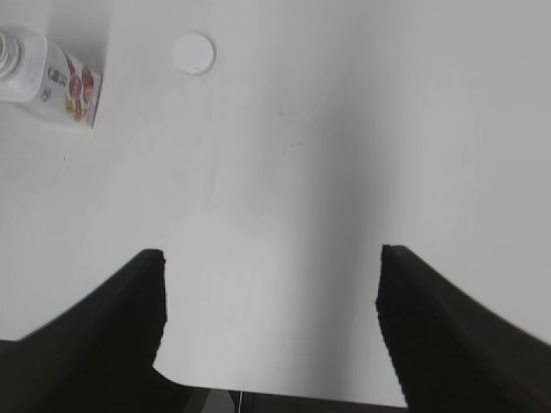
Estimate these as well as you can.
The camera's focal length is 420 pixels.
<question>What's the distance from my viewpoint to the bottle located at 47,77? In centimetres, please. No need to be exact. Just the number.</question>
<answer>32</answer>
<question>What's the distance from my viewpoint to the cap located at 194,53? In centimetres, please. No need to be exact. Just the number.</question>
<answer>40</answer>
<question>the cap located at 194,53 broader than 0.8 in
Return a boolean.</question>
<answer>true</answer>
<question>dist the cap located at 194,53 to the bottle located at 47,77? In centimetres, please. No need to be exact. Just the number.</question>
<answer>13</answer>
